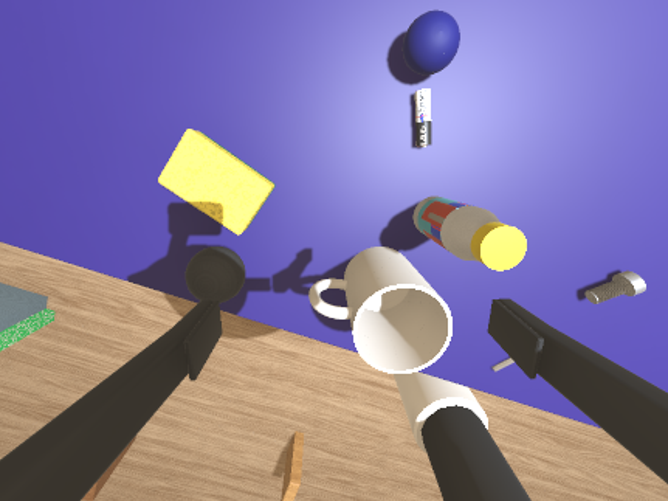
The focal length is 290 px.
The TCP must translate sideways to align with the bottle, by 9 cm right.
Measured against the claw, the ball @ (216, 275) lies left.
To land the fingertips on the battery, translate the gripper 8 cm right, 9 cm up and 20 cm forward.
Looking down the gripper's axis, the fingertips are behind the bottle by 11 cm.
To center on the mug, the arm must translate right.
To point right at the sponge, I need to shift 11 cm left and 3 cm up.
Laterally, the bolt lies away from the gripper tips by 30 cm right.
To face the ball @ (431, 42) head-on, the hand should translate 7 cm right and 14 cm up.
